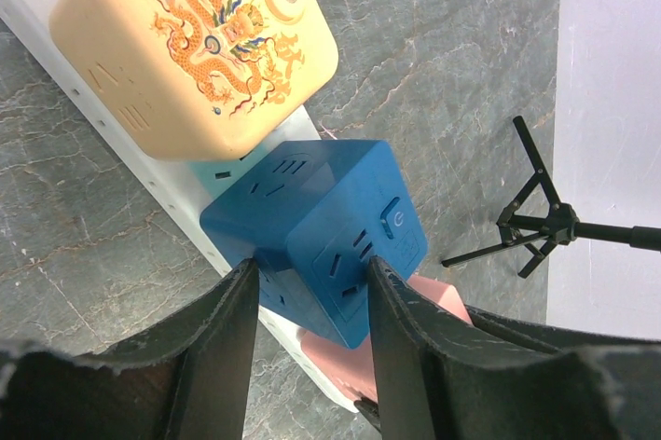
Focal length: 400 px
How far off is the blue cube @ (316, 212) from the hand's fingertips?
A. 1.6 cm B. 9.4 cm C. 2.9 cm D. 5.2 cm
C
